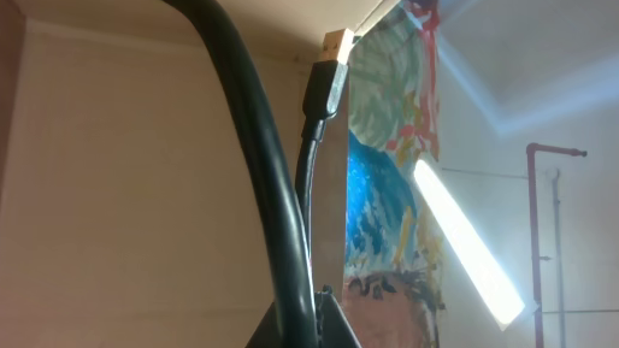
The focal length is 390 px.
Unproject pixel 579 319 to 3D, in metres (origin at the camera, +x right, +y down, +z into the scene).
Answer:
(1.412, 0.761, 2.024)

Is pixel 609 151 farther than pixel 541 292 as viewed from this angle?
No

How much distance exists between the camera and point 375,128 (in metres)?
2.49

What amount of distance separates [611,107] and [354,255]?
153.2 centimetres

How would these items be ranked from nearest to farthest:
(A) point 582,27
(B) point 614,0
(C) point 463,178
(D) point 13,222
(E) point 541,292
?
(D) point 13,222 < (B) point 614,0 < (A) point 582,27 < (E) point 541,292 < (C) point 463,178

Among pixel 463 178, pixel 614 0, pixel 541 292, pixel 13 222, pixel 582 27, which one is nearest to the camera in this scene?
pixel 13 222

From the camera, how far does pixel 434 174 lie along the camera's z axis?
2145 millimetres

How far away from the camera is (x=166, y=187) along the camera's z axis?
0.91 metres

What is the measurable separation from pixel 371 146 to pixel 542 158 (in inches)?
38.20

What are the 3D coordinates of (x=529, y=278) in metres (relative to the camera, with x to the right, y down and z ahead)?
(1.231, 0.587, 2.176)

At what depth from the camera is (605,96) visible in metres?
1.93

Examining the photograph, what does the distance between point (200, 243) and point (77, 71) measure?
0.49 metres

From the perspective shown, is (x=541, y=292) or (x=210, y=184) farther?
(x=541, y=292)

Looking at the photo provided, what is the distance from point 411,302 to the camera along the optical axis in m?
2.40

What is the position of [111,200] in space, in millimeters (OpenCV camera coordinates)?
(-449, 60, 878)

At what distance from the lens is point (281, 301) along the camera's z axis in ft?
0.23

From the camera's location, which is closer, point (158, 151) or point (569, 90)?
point (158, 151)

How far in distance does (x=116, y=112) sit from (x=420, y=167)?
1.78 metres

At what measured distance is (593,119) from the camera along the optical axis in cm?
197.7

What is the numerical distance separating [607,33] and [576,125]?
0.46 meters

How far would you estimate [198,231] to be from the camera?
3.023 feet

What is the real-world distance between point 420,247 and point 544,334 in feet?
2.61

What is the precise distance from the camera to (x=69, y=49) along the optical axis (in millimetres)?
887
